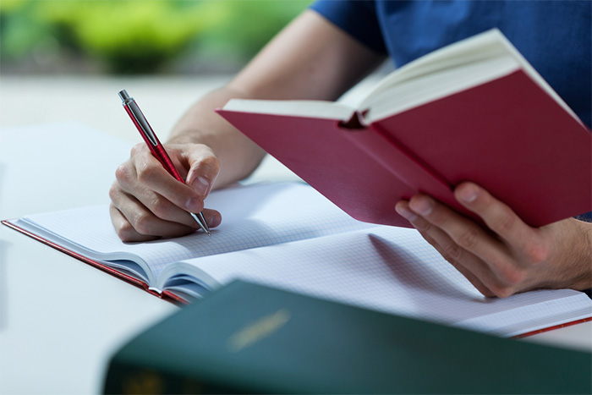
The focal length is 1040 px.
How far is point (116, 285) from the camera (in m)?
0.741
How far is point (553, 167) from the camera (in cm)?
64.8
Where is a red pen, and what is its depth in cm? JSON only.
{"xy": [156, 147], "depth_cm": 82.3}
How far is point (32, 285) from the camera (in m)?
0.743
